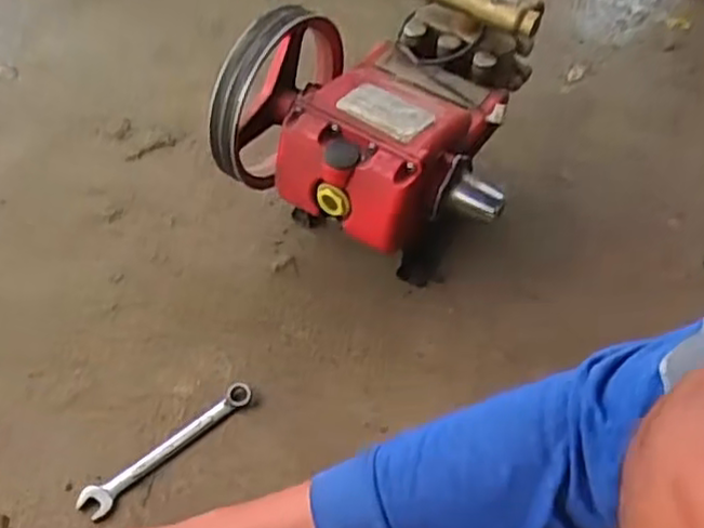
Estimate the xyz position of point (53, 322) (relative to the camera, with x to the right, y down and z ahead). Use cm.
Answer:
(-30.1, 6.0, 76.6)

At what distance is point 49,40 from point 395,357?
2.211ft

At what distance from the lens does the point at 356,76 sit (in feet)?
2.528

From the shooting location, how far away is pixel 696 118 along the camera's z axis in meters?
1.090

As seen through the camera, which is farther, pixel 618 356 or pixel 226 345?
pixel 226 345

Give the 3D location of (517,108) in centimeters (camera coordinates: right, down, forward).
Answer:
(21.7, -20.2, 103.6)

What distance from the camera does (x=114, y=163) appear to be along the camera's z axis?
0.917 metres

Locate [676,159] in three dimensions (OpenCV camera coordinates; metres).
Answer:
(0.415, -0.132, 1.005)

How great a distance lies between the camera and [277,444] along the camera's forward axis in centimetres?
69.3

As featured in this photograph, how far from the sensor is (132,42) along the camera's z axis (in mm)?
1068

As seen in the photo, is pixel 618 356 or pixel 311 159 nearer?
pixel 618 356

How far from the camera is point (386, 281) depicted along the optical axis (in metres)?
0.828

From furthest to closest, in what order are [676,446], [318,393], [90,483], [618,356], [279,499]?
[318,393] > [90,483] > [279,499] > [618,356] > [676,446]

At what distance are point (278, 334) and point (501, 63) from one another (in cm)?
36.0

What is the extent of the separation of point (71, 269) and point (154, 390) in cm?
18.7

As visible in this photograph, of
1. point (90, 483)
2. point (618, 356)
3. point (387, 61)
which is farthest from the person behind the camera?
point (387, 61)

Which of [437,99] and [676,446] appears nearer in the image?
[676,446]

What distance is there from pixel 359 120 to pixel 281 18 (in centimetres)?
13.2

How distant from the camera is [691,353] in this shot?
0.352 metres

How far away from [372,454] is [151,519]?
0.280m

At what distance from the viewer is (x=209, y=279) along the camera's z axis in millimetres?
827

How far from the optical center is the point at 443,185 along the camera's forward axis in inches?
28.17

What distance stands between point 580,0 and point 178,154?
2.202 feet
